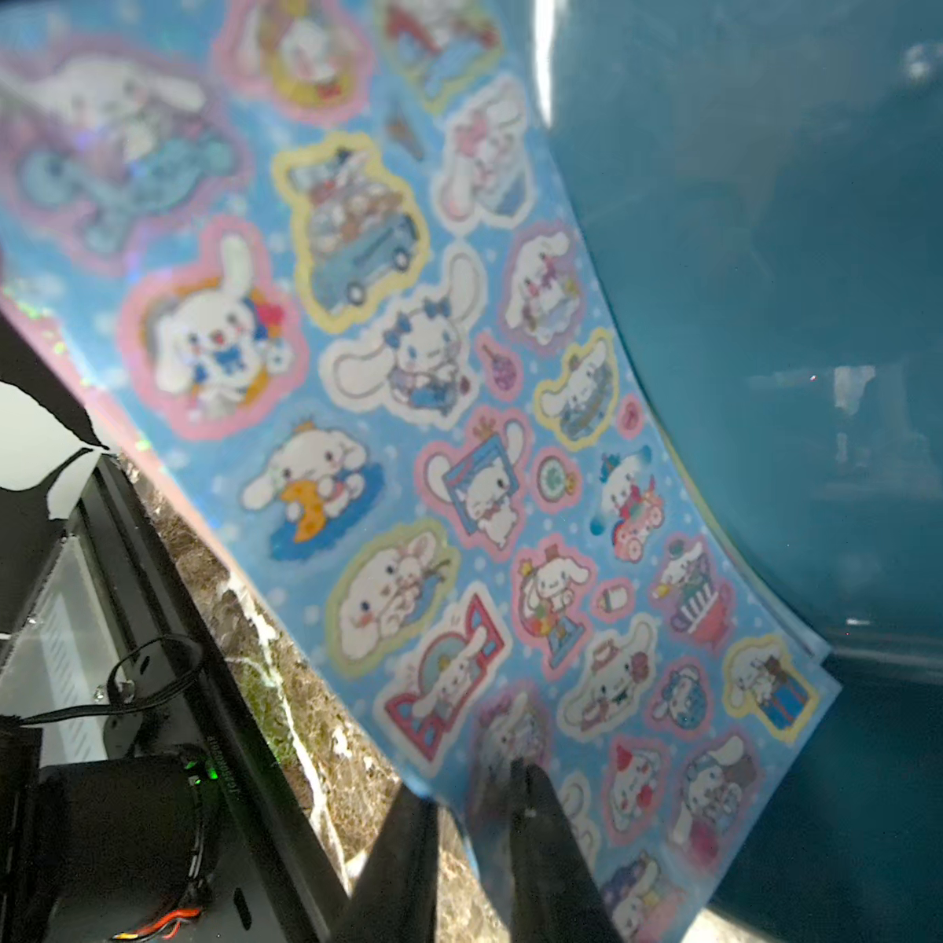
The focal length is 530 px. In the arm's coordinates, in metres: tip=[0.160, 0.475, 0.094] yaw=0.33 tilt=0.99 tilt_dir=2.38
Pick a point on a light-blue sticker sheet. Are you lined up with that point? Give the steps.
Light-blue sticker sheet: pixel (455, 408)
Going straight down, the gripper lands at: (469, 785)
Gap right in the image ~ 0.012 m (measured in the arm's xy plane; from this camera angle, the point appears left of the landing spot)
Gap up in the image ~ 0.058 m
Image right, in the arm's axes = (cos(yaw), sin(yaw)) = (cos(0.33), sin(0.33)) = (0.946, 0.324)
Image up, in the arm's axes = (-sin(yaw), cos(yaw)) = (-0.324, 0.946)
Move = gap right * image right + gap up * image up = 0.012 * (0.946, 0.324) + 0.058 * (-0.324, 0.946) = (-0.007, 0.059) m
New position = tip + move = (0.160, 0.475) + (-0.007, 0.059) = (0.153, 0.534) m
Distance to move = sqrt((-0.007)**2 + 0.059**2) = 0.059 m
Lined up (within 0.02 m)? 0.059 >= 0.02, so no
